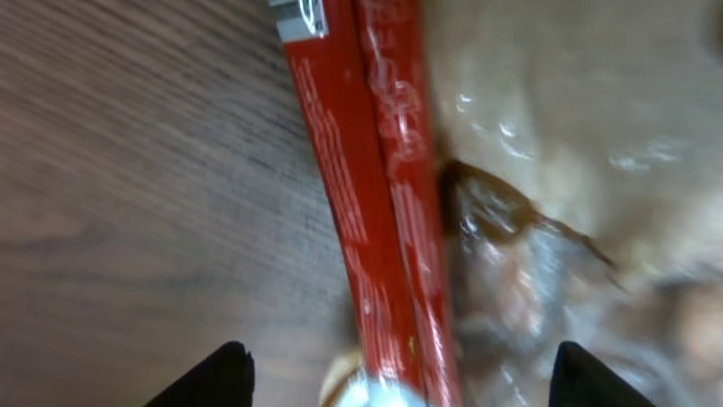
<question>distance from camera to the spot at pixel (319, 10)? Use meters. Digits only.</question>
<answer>0.082</answer>
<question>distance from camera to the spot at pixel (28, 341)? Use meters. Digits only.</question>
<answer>0.169</answer>
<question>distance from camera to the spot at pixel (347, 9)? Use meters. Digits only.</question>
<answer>0.082</answer>
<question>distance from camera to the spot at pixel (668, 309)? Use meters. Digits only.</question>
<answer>0.124</answer>
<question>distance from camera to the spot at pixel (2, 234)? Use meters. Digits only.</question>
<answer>0.142</answer>
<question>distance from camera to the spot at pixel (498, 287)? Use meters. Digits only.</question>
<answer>0.122</answer>
